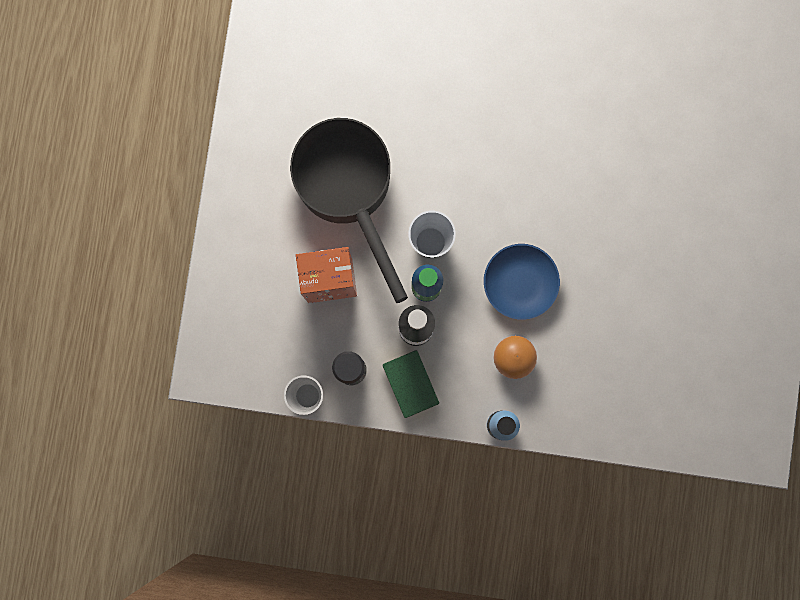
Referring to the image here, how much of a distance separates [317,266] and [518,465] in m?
0.979

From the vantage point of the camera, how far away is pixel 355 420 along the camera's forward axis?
7.274 feet

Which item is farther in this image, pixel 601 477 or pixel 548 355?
pixel 601 477

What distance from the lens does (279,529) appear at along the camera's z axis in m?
2.842

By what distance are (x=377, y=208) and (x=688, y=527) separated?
3.675 ft

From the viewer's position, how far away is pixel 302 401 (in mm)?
2216

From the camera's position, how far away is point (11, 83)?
2933 mm

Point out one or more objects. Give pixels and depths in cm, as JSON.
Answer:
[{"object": "box", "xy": [326, 275], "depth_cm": 206.4}, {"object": "pot", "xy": [346, 181], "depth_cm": 225.0}]

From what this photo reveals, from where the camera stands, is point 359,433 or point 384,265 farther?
point 359,433

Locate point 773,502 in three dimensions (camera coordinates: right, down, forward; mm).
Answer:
(831, 450, 2845)

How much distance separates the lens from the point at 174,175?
2913 mm

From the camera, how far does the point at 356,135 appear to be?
2.257 meters

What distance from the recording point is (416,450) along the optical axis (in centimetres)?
285.7

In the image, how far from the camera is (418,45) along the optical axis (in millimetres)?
2276

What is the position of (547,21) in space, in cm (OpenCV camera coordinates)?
(26.3, -49.6, 227.9)

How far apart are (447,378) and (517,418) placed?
0.526ft

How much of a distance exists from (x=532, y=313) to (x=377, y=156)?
38.8 cm
